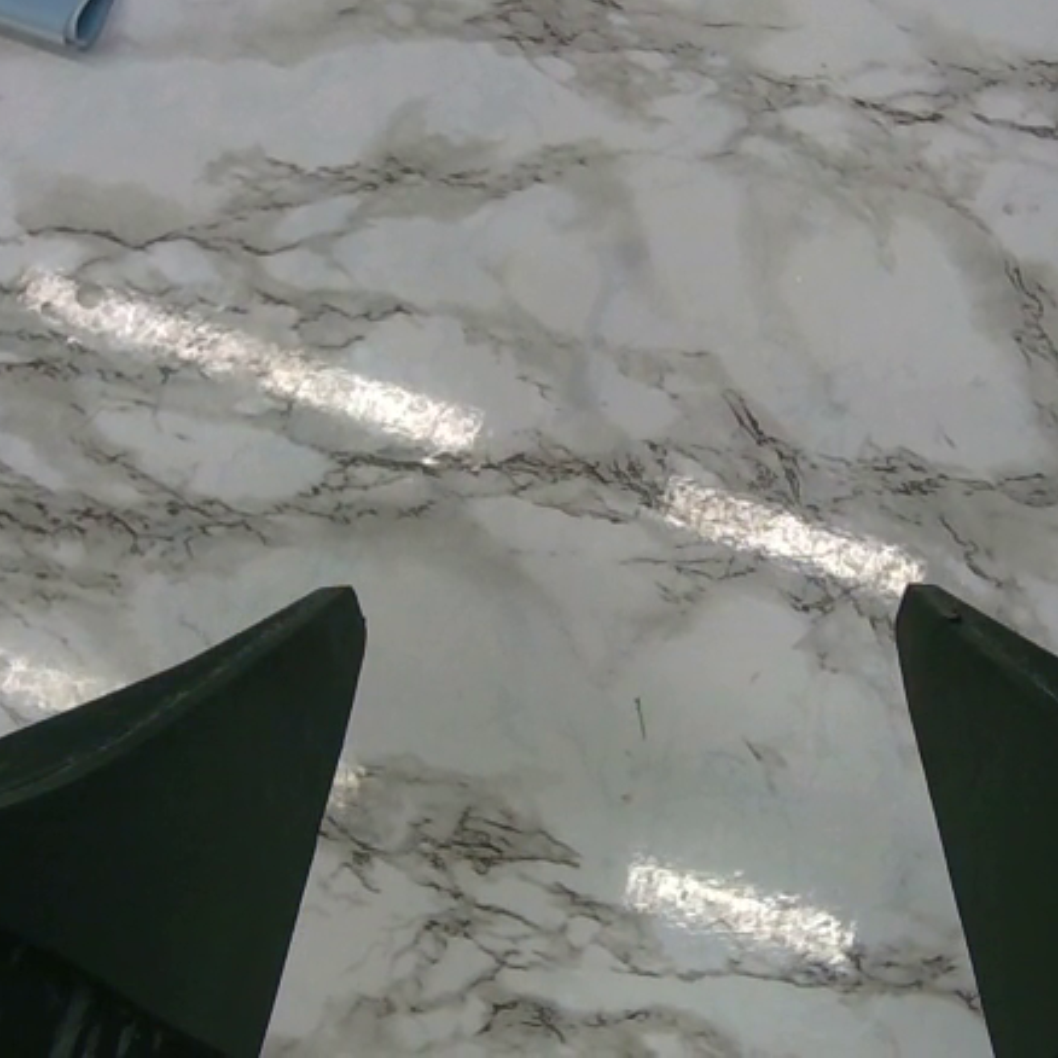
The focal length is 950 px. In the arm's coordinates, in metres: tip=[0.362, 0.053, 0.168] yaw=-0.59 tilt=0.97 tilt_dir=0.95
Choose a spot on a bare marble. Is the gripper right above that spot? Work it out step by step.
Bare marble: pixel (617, 283)
Spot straight below the gripper: (622, 594)
Error right in the image ~ 0.000 m
Error up in the image ~ 0.100 m
Image right, in the arm's axes = (cos(yaw), sin(yaw)) = (cos(-0.59), sin(-0.59)) = (0.831, -0.556)
Image up, in the arm's axes = (-sin(yaw), cos(yaw)) = (0.556, 0.831)
Move = error right * image right + error up * image up = 0.000 * (0.831, -0.556) + 0.100 * (0.556, 0.831) = (0.056, 0.083) m
Goal = tip + move = (0.362, 0.053) + (0.056, 0.083) = (0.418, 0.136) m
Length of the move = sqrt(0.056**2 + 0.083**2) = 0.100 m
Lined up (within 0.02 m)? 0.100 >= 0.02, so no
